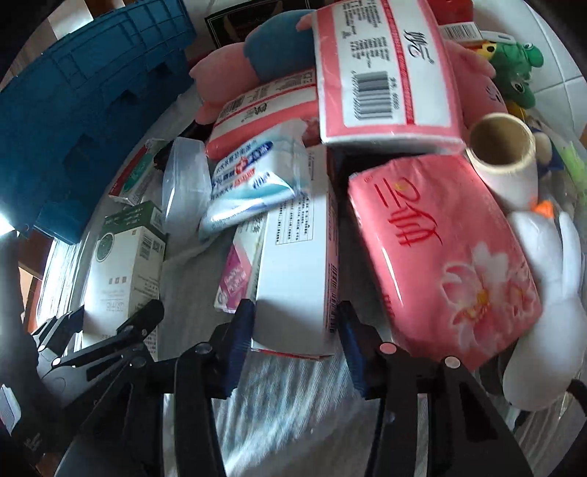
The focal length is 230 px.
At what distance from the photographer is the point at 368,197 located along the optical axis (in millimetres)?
105

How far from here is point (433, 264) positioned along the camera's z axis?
8.2 cm

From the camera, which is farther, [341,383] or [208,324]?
[208,324]

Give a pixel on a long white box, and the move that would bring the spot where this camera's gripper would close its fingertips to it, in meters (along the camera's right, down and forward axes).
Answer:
(297, 264), offset (0.001, -0.028, -0.016)

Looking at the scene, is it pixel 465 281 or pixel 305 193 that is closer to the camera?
pixel 465 281

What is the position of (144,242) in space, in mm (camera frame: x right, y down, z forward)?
(-121, -5, 155)

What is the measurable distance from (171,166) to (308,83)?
132 millimetres

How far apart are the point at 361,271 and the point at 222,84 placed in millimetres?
229

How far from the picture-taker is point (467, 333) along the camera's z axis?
6.8 cm

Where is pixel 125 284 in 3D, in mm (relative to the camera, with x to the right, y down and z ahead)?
(-128, 27, 136)

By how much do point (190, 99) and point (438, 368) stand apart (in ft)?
1.779

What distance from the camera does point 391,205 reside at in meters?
0.098

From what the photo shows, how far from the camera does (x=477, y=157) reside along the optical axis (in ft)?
0.286

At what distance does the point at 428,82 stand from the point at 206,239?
0.627 ft

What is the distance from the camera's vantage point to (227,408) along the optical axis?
120 millimetres

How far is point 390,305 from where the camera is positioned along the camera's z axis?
0.305 feet

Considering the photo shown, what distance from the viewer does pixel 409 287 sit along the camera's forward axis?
0.083 m

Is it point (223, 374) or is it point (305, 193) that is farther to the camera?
point (305, 193)
